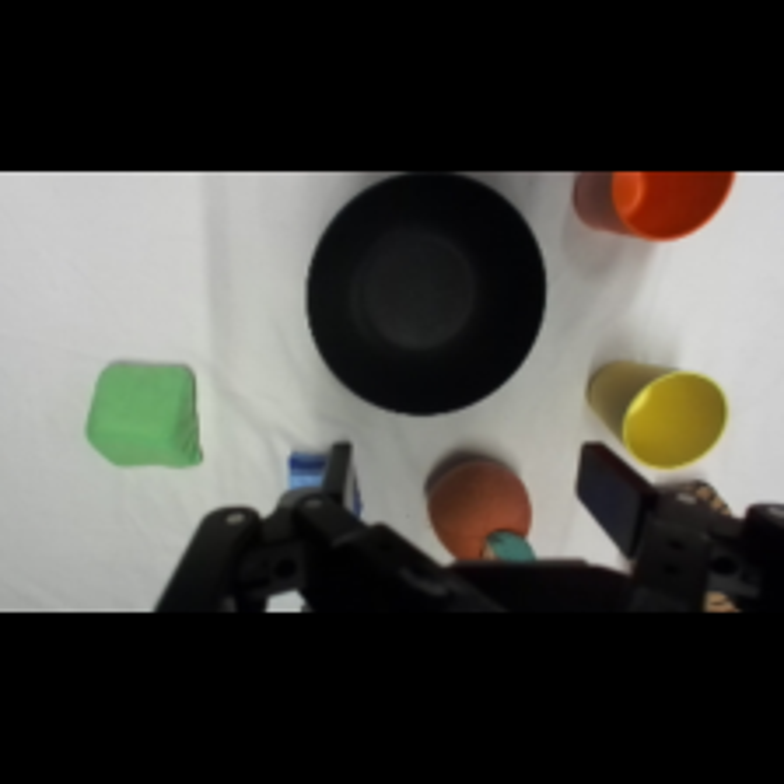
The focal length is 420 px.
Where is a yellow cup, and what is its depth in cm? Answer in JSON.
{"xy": [666, 418], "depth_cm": 36.5}
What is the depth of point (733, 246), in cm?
36.3
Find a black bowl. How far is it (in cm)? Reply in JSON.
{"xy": [428, 292], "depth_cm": 36.8}
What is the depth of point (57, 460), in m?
0.411
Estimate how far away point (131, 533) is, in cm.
43.6
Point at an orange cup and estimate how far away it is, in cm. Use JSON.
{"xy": [649, 204], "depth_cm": 33.2}
